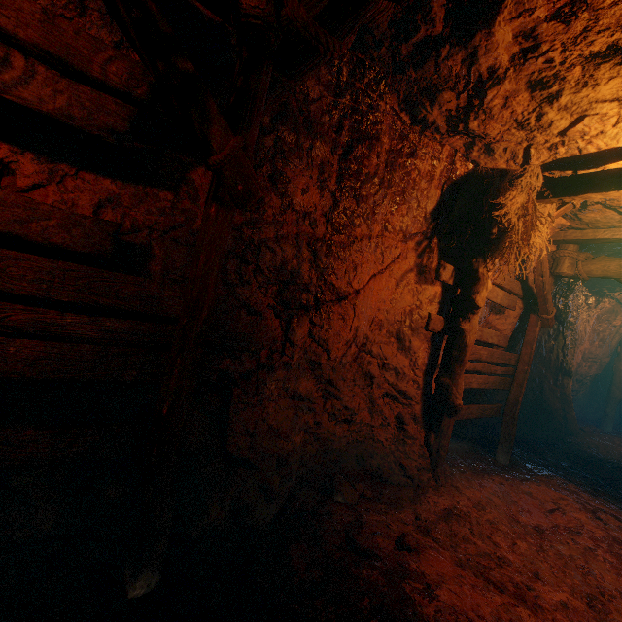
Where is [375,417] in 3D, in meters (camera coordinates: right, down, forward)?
(0.90, 1.48, 4.33)

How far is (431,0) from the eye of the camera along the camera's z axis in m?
2.30

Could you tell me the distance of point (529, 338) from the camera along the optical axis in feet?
19.5

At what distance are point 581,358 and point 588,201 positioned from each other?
28.5 ft

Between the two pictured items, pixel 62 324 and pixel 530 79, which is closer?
pixel 62 324

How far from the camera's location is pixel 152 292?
214cm

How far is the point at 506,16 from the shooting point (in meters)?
2.21

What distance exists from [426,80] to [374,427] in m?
4.09

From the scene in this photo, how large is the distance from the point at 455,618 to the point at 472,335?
9.66 feet

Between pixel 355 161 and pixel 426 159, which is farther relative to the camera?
pixel 426 159

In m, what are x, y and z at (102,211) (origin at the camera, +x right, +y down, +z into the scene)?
(-1.43, -0.69, 2.14)

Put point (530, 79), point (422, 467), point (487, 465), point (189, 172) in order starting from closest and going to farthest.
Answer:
point (189, 172)
point (530, 79)
point (422, 467)
point (487, 465)

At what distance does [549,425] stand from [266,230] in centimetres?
904

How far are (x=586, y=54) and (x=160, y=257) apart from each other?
3.60 metres

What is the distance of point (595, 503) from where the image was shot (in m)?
4.71

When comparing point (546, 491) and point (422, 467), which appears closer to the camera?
point (422, 467)

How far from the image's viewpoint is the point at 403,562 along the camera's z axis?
8.91 ft

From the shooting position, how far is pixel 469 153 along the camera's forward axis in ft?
13.1

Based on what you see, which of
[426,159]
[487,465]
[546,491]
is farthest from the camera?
[487,465]

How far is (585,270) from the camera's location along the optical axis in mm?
5512

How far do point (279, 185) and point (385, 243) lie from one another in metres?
1.67

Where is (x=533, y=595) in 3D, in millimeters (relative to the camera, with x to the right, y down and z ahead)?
(1962, 2512, 2748)

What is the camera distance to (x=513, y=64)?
2.62 m
